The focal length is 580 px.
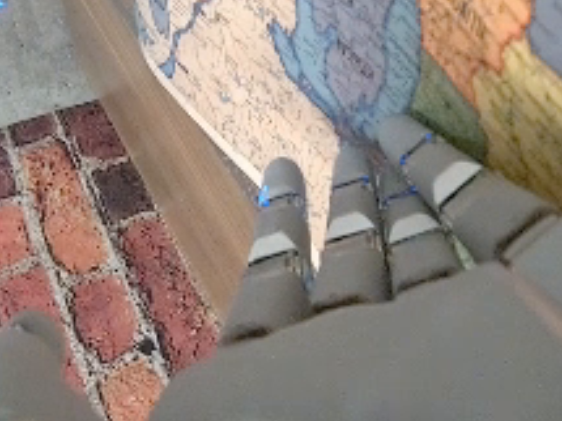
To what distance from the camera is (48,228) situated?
0.677 metres

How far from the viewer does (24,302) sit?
62.0 cm

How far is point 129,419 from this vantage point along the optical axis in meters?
0.557

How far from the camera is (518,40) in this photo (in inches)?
4.48
